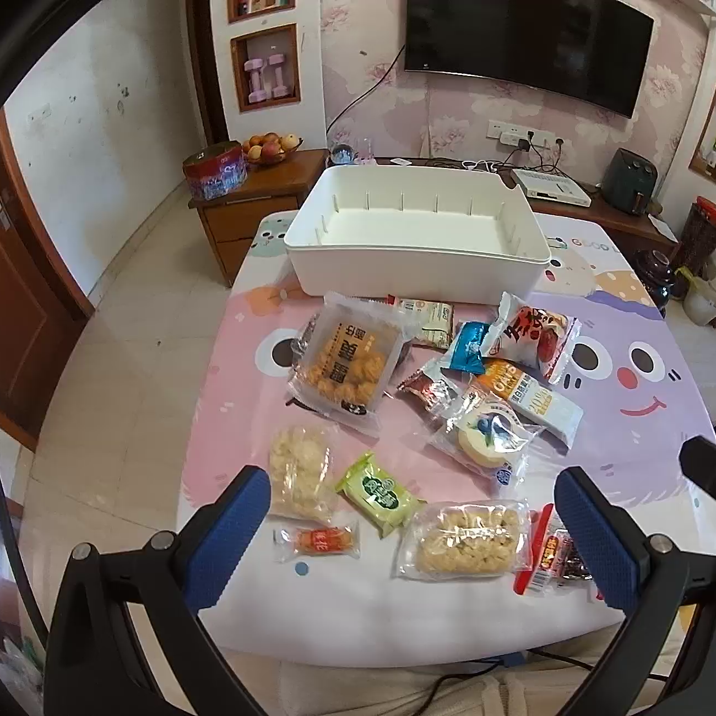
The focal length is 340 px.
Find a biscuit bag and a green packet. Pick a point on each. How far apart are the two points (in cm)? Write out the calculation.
Biscuit bag: at (345, 364), depth ≈ 30.2 cm
Green packet: at (381, 493), depth ≈ 27.3 cm
Difference across the image ≈ 11.4 cm
Depth difference = 30.2 - 27.3 = 2.9 cm
Total distance = sqrt(difference across the image^2 + depth difference^2) = sqrt(11.4^2 + 2.9^2) = 11.8 cm
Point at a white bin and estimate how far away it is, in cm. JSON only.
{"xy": [417, 276], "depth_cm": 37.8}
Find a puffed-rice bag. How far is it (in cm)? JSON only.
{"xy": [464, 537], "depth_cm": 24.1}
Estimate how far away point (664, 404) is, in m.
0.342
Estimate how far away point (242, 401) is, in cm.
33.4
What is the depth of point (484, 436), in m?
0.283
